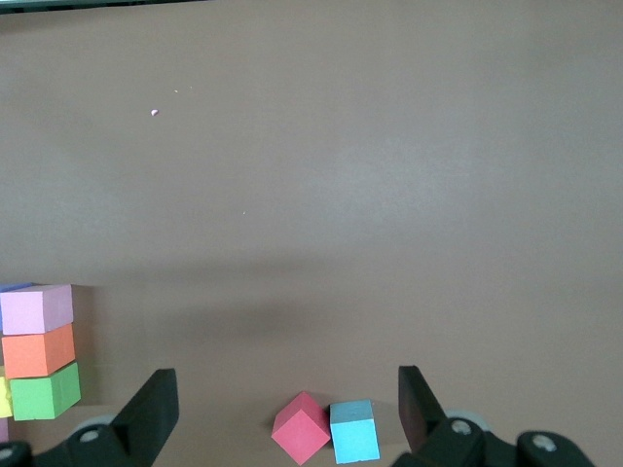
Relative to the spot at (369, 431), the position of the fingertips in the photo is higher.
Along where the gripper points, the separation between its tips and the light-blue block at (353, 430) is 33.0 centimeters.
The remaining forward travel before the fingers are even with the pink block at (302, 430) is 33.0 centimeters.
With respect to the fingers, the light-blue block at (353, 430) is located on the right.
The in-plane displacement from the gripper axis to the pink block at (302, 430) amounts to 0.2 centimeters left and 25.2 centimeters down.
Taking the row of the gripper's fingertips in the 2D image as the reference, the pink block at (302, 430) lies below it.
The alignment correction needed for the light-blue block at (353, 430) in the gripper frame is 7.0 centimeters right and 25.2 centimeters down.
